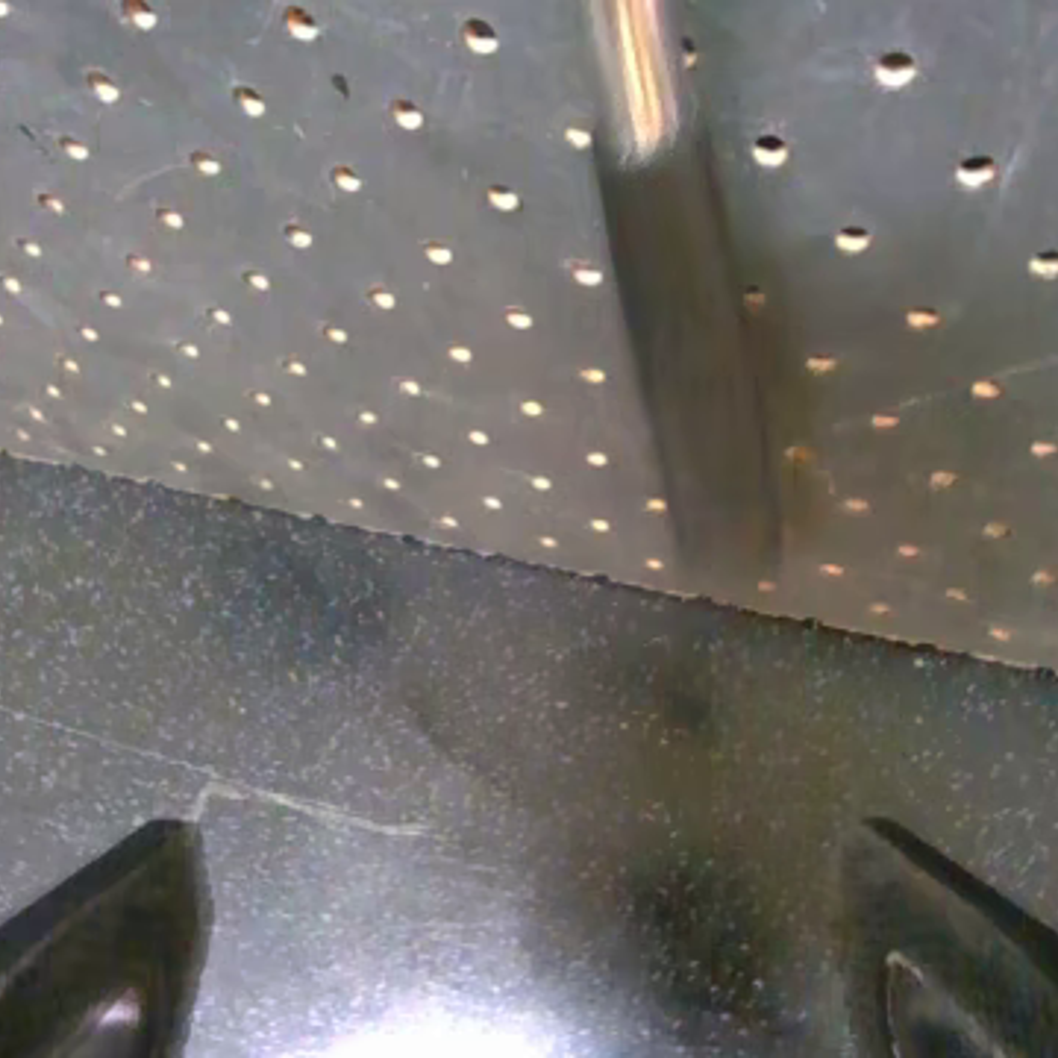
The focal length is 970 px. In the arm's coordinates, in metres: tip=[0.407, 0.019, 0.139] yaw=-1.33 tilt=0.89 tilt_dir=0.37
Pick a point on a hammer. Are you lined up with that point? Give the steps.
Hammer: at (686, 324)
Going straight down, the gripper lands at: (605, 889)
Error right in the image ≈ 0.021 m
Error up in the image ≈ 0.080 m
Image right, in the arm's axes = (cos(yaw), sin(yaw)) = (cos(-1.33), sin(-1.33)) = (0.238, -0.971)
Image up, in the arm's axes = (-sin(yaw), cos(yaw)) = (0.971, 0.238)
Move = error right · image right + error up · image up = 0.021 · (0.238, -0.971) + 0.080 · (0.971, 0.238) = (0.083, -0.001) m
Target = tip + move = (0.407, 0.019) + (0.083, -0.001) = (0.490, 0.018) m
Distance to move = √(0.083² + (-0.001)²) = 0.083 m
Lined up (within 0.02 m)? 0.083 ≥ 0.02, so no
